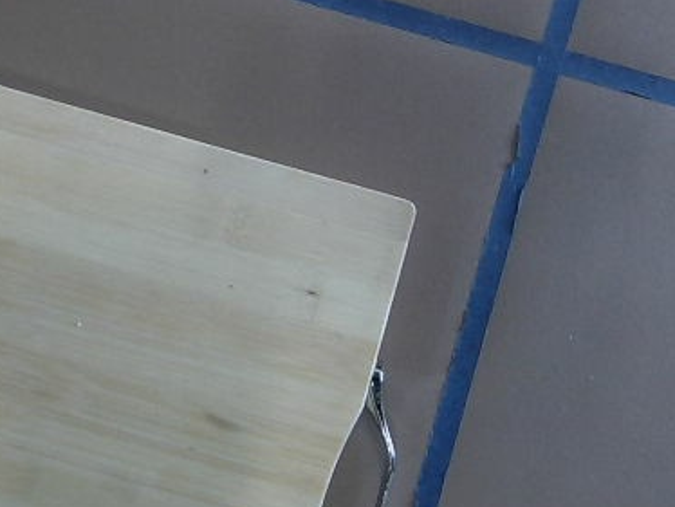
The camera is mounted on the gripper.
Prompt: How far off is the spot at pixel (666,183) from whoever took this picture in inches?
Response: 13.1 in.

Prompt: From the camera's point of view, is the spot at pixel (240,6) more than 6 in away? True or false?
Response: true

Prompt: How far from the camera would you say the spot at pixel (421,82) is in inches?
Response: That's 13.0 in.

